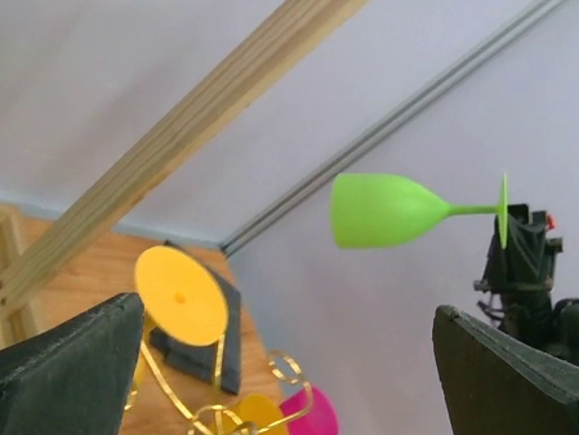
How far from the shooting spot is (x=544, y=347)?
0.565 metres

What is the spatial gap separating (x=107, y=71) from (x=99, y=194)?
192mm

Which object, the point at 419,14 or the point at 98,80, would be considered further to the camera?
the point at 419,14

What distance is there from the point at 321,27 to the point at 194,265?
217mm

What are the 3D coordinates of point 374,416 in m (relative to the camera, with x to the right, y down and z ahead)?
(0.160, 0.373, 0.922)

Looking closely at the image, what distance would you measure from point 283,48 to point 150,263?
21.8 centimetres

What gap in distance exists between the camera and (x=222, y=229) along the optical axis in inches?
43.29

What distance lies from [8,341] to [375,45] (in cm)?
66.8

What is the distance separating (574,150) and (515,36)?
0.765 feet

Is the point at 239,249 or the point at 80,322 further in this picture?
the point at 239,249

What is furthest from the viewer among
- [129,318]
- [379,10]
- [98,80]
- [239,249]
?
[239,249]

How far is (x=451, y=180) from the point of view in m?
0.931

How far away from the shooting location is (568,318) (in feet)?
1.801

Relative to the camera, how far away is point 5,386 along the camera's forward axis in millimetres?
80

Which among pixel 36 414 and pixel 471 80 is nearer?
pixel 36 414

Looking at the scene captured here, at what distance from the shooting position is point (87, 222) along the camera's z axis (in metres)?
0.527

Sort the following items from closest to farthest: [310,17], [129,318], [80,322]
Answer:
[80,322]
[129,318]
[310,17]

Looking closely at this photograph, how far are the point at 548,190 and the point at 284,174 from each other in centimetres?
47.9

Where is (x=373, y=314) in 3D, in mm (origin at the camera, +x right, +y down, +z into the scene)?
(161, 187, 962)

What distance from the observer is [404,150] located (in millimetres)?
990

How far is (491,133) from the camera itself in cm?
90.9

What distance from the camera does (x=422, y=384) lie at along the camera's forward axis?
889 mm

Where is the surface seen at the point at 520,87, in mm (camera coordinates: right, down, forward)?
(405, -228, 897)
